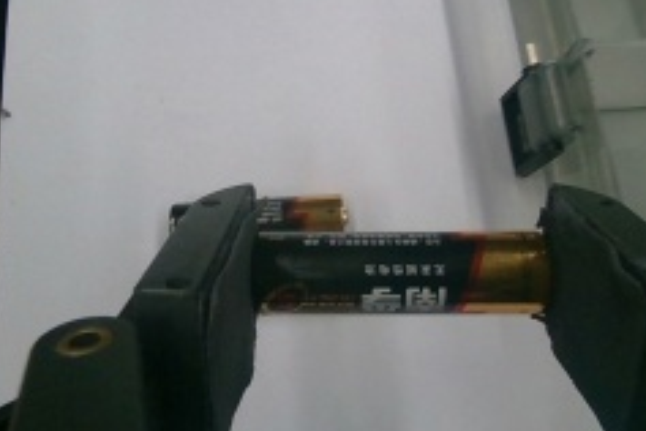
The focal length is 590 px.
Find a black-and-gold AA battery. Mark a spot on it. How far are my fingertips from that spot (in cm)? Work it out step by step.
Where the fingertips would meet: pixel (394, 225), depth ~ 11.2 cm
Black-and-gold AA battery: pixel (426, 271), depth ~ 8.4 cm
Ahead = object depth - fingertip depth = 8.4 - 11.2 = -2.8 cm
Right of the fingertips ~ 0.2 cm
Down from the fingertips ~ 0.5 cm
Straight-line distance = sqrt(ahead**2 + right**2 + down**2) = sqrt((-2.8)**2 + 0.2**2 + 0.5**2) = 2.9 cm
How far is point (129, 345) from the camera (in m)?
0.062
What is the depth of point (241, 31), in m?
0.197
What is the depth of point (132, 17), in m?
0.196
